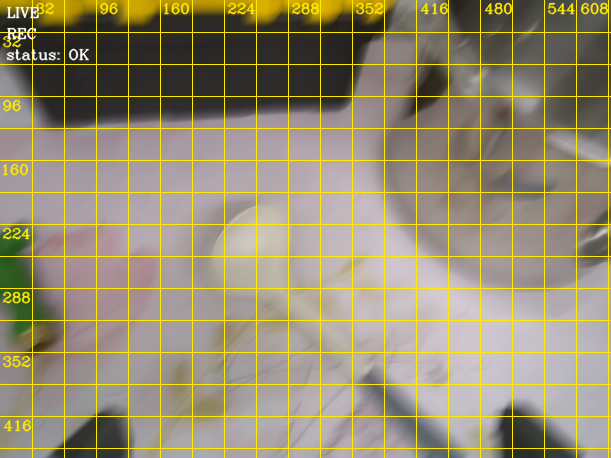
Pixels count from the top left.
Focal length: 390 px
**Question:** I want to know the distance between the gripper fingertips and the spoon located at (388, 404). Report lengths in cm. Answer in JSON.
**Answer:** {"result_cm": 23.2}

